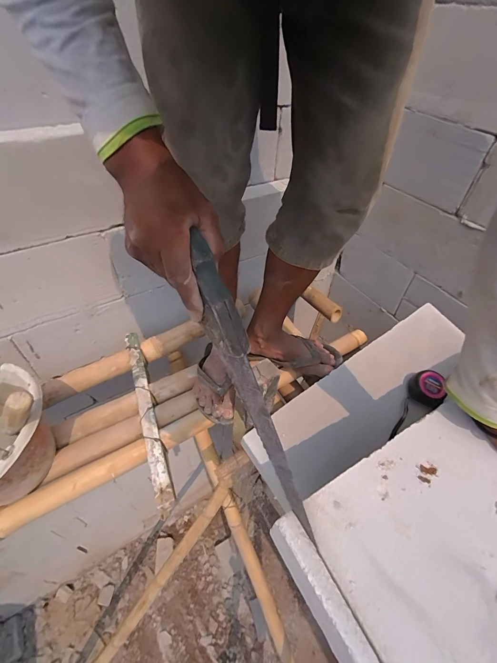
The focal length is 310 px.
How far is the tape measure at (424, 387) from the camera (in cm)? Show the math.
Opposite edges: (431, 370), (431, 410)
Actual size ≈ 8.4 cm
Size in pixels = 410 - 370 = 40 px
Distance from the camera = focal length * actual size / size in pixels = 310 * 8.4 / 40 = 65.1 cm
